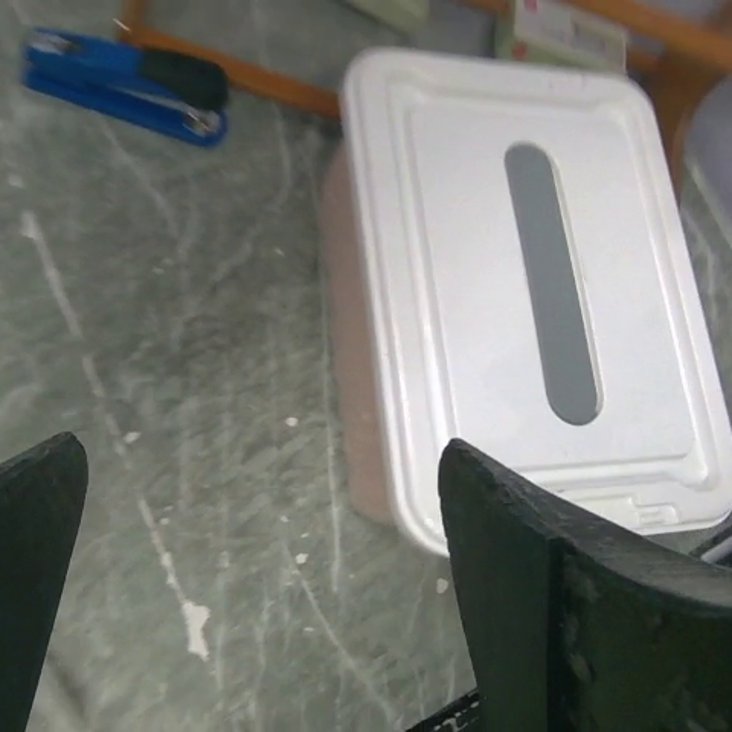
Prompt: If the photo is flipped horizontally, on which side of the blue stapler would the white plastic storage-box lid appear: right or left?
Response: left

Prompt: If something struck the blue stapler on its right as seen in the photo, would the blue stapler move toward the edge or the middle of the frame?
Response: the edge

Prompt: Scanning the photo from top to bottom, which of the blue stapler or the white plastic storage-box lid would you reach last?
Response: the white plastic storage-box lid

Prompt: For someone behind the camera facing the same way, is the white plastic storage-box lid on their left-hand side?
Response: no

